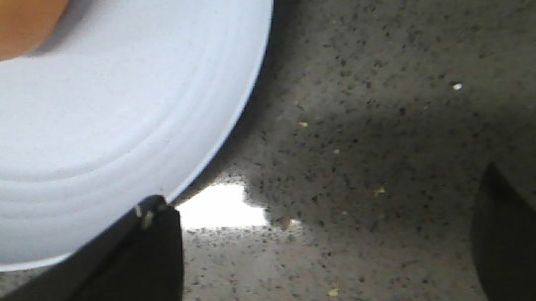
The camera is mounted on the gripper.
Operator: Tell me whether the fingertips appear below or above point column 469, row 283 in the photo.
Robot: Above.
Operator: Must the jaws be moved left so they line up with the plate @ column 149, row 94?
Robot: Yes.
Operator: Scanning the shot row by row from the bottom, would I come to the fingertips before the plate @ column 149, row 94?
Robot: Yes.
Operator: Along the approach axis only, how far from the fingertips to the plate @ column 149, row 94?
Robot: 4.2 inches.
